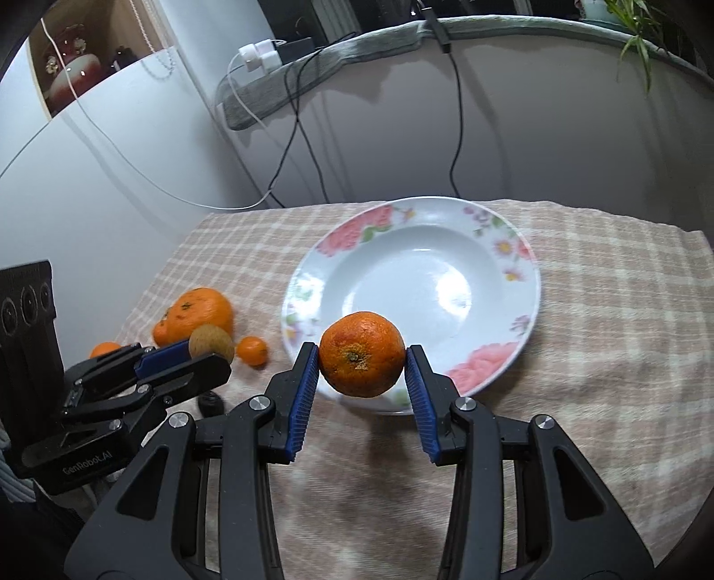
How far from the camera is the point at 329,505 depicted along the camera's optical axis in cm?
12.1

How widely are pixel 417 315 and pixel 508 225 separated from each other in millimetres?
95

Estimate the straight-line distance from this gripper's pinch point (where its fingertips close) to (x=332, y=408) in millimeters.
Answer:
66

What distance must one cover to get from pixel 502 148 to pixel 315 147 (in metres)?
0.33

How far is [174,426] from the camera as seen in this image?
60 millimetres

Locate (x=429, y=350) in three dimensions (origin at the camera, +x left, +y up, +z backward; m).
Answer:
(-0.044, -0.044, -0.168)

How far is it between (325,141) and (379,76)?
16.7 centimetres

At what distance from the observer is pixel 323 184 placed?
53.4 cm

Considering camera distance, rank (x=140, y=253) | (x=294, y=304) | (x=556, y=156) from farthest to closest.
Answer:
(x=140, y=253) > (x=556, y=156) > (x=294, y=304)

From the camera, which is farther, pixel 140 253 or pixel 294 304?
pixel 140 253

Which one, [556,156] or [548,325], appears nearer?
[548,325]

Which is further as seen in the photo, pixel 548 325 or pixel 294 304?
pixel 294 304

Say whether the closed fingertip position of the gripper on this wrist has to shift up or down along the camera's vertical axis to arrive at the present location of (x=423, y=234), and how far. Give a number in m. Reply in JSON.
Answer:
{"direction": "up", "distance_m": 0.077}

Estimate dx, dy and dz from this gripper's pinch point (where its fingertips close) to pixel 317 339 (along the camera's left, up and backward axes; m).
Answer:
(0.030, -0.003, -0.054)

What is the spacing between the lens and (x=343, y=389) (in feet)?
0.36

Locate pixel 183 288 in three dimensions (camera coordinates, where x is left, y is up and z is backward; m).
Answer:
(0.258, -0.010, -0.344)

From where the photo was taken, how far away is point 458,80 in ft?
0.87

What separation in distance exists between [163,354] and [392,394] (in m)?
0.14

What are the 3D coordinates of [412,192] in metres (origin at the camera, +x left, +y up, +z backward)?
(-0.094, 0.158, -0.465)

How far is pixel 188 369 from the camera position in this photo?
11.4 cm

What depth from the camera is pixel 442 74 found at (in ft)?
0.91

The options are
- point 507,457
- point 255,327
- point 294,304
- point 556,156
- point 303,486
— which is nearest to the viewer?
point 507,457

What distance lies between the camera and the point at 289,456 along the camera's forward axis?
0.209ft

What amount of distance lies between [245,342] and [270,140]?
44.5cm

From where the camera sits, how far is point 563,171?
0.30 metres

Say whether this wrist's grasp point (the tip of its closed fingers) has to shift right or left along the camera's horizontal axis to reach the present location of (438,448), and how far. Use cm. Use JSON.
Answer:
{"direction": "right", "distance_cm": 2.1}

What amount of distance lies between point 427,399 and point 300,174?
54.2 centimetres
